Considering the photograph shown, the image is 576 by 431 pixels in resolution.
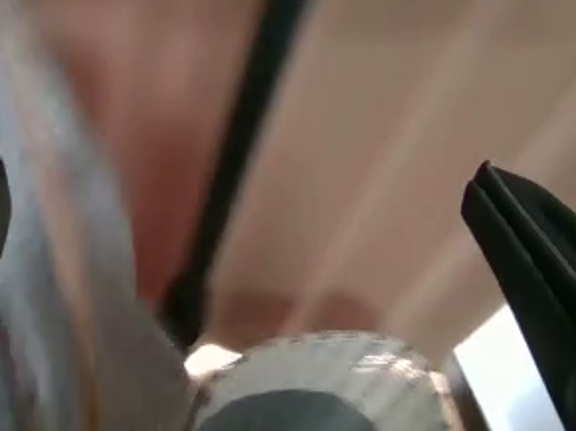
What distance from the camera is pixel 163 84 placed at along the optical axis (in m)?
0.617

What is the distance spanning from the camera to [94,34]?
0.540 m

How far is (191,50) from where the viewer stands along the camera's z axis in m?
0.595

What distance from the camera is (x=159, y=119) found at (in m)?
0.659

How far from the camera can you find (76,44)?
0.542m

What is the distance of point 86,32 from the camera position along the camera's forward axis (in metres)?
0.535
